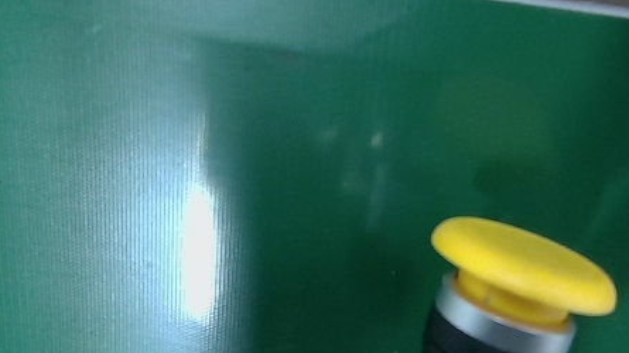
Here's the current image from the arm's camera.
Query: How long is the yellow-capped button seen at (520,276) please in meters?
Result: 0.041 m.
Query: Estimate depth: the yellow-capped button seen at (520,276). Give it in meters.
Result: 0.134 m.
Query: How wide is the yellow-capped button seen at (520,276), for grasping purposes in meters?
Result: 0.020 m.
